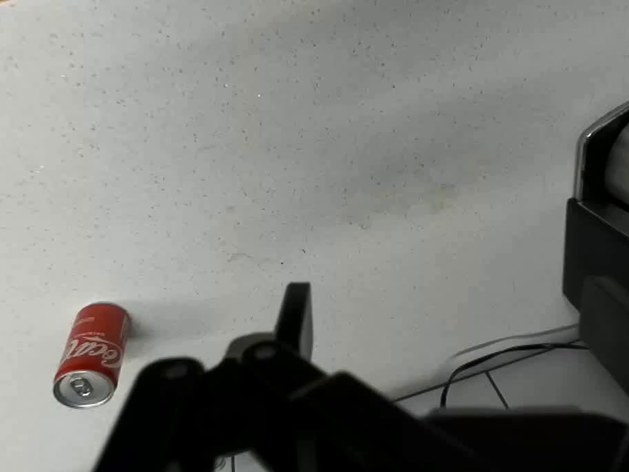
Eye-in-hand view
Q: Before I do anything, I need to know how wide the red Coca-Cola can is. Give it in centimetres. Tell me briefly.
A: About 5.8 cm, judging by the image.
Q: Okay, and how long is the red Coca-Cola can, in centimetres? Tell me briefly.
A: 11.3 cm.
